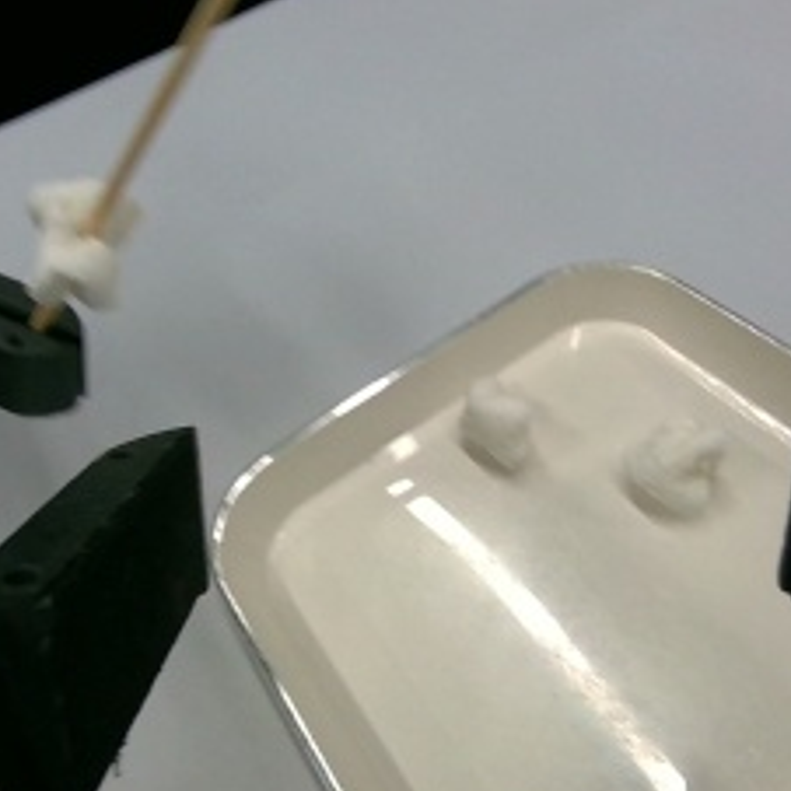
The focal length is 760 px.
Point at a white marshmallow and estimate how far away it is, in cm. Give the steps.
Position in the image: (495, 411)
Opposite edges: (466, 404), (529, 442)
Size in the image = √((529 - 466)² + (442 - 404)²) = 74 px
Real size ≈ 1.9 cm
Depth = focal length · real size / size in the image = 760 · 1.9 / 74 = 19.5 cm
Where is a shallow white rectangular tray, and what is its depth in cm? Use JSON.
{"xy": [554, 670], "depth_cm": 17.1}
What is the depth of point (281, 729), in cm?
17.7
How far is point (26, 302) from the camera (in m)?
0.168
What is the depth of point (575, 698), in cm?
16.6
